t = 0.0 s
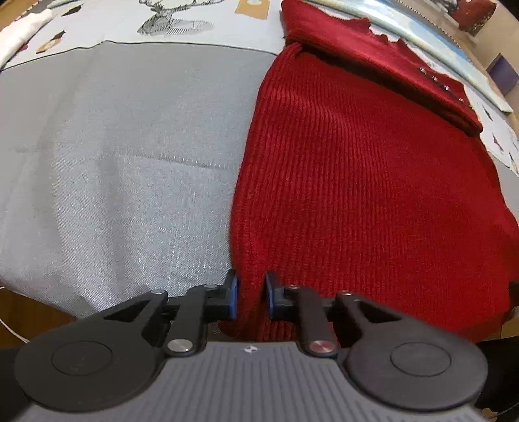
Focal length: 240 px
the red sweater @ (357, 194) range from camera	19.6 cm.
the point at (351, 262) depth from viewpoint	16.9 cm.
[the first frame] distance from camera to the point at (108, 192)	18.0 cm.
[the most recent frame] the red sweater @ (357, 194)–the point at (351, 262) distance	6.2 cm.
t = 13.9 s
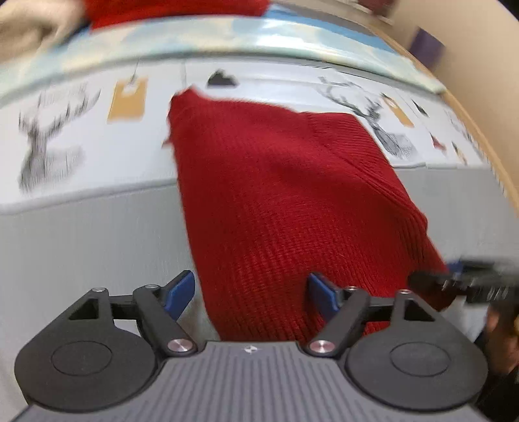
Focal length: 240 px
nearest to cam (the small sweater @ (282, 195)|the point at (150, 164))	The small sweater @ (282, 195).
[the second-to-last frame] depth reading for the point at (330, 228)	17.5 cm.
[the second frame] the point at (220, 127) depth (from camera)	21.9 cm.
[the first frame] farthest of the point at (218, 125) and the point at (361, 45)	The point at (361, 45).
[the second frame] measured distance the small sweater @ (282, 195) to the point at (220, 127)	9.3 cm.
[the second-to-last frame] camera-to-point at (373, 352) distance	5.5 cm.
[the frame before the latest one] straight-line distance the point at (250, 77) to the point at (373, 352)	28.6 cm.
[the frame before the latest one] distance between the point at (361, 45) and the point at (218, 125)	29.3 cm.
